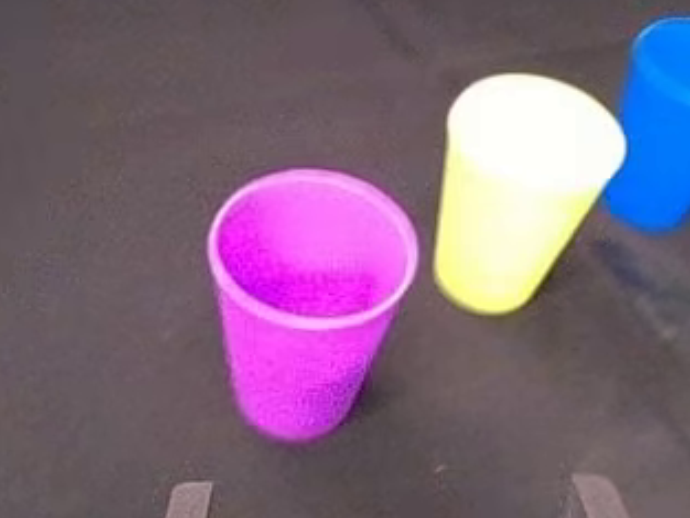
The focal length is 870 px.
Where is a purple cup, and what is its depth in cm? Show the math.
Location: (311, 252)
Opposite edges: (239, 407), (347, 178)
Size in pixels = √((347 - 239)² + (407 - 178)²) = 253 px
Physical size ≈ 8.9 cm
Distance from the camera = focal length × physical size / size in pixels = 870 × 8.9 / 253 = 30.6 cm
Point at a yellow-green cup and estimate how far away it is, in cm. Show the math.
Location: (536, 148)
Opposite edges: (437, 282), (569, 87)
Size in pixels = √((569 - 437)² + (282 - 87)²) = 235 px
Physical size ≈ 9.6 cm
Distance from the camera = focal length × physical size / size in pixels = 870 × 9.6 / 235 = 35.5 cm
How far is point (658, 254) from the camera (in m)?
0.401
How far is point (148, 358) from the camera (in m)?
0.330
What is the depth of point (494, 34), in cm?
51.3
